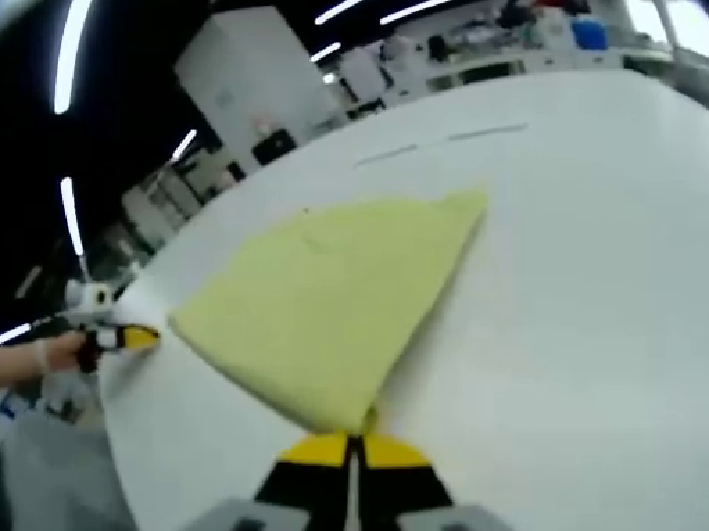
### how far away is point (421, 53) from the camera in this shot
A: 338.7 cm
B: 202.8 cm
B

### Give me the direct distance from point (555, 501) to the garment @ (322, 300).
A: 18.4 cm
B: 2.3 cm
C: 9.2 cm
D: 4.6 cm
A

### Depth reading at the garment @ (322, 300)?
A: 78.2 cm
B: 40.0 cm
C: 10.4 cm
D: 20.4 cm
D

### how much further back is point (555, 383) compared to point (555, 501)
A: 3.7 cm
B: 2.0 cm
A

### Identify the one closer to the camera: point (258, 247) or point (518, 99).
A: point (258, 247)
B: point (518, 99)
A

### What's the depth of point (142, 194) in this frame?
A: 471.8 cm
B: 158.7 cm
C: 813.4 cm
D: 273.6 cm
A

